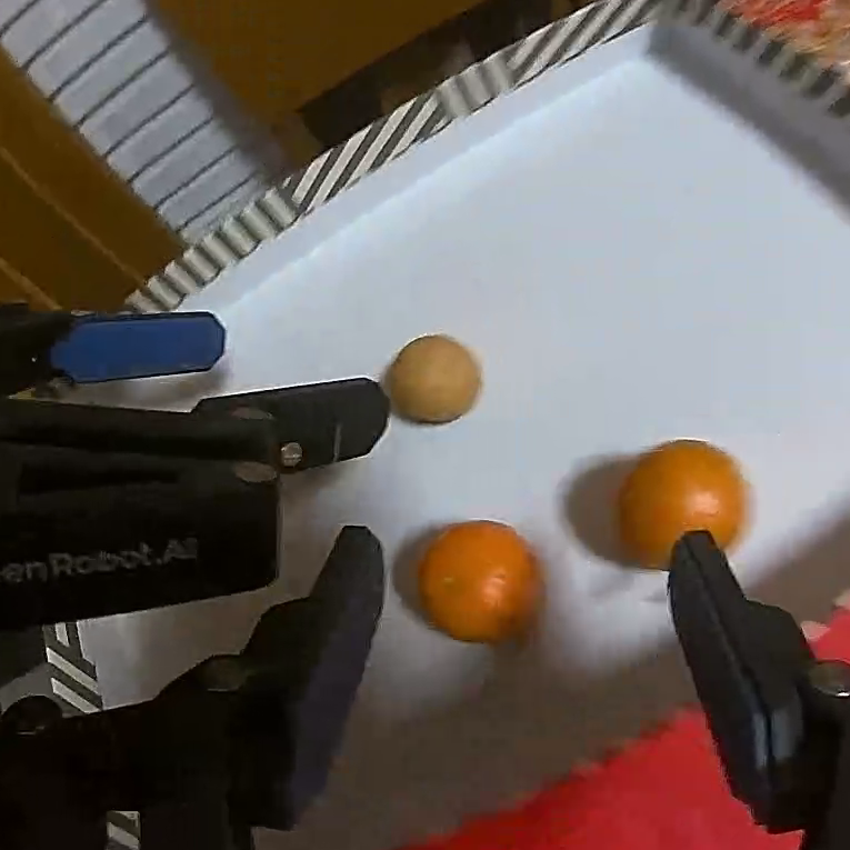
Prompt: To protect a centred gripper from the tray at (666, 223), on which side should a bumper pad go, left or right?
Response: Right.

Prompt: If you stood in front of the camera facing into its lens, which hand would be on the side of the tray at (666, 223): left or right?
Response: Left.

